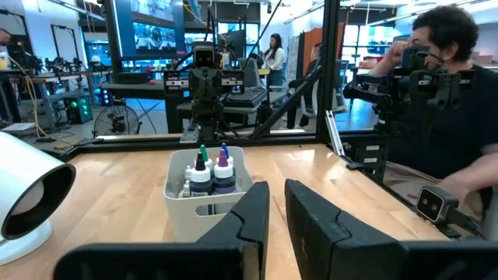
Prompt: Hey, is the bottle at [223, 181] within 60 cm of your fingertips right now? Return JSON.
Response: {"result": true}

